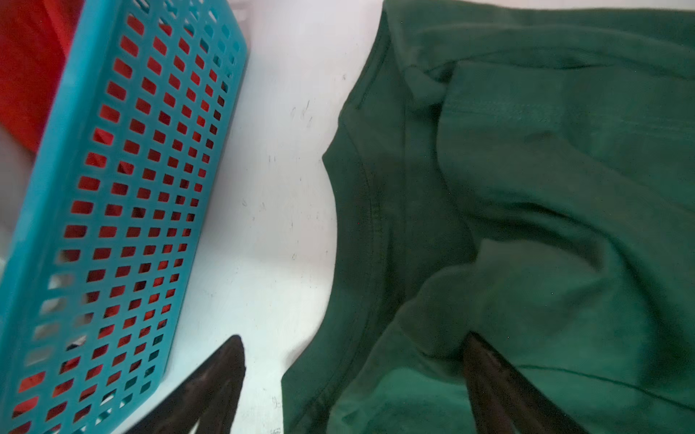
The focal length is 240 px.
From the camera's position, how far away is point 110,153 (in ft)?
0.383

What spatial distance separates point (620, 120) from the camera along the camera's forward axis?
11.2 cm

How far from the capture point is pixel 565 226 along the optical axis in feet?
0.345

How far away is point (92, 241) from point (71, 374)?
65 mm

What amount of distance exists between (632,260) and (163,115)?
9.28 inches

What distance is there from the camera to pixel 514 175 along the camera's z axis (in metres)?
0.112

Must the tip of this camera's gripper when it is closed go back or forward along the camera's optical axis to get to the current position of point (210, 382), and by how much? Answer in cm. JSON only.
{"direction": "back", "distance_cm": 2.2}

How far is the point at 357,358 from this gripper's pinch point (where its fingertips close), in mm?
64

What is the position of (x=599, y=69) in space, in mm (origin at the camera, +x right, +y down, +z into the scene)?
(119, -64, 115)

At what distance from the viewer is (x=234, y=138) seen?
202 mm

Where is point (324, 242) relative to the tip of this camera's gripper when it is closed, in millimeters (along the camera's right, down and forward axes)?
(-17, -32, 76)

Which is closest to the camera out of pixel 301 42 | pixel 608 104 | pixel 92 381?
pixel 608 104

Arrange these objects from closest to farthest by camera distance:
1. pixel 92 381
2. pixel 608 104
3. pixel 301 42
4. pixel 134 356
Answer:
pixel 608 104 < pixel 92 381 < pixel 134 356 < pixel 301 42

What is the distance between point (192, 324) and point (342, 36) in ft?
0.789

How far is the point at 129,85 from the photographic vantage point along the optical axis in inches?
4.66

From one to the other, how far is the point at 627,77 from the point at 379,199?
0.419ft

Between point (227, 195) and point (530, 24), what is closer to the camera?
point (530, 24)

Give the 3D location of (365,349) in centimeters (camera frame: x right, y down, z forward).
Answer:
(0.9, 7.8, 14.9)

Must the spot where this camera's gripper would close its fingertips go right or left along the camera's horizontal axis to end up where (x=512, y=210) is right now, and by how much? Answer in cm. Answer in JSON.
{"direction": "right", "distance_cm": 7.9}

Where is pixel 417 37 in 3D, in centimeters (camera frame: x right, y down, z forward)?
(3.7, -9.0, 13.3)

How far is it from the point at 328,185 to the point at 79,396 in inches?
6.87

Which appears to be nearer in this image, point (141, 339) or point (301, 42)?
point (141, 339)

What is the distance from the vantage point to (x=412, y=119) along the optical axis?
14.9 centimetres

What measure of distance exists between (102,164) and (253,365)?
14.5 cm

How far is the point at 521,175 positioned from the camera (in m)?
0.111

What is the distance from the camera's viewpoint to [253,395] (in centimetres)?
17.1

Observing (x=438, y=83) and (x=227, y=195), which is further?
(x=227, y=195)
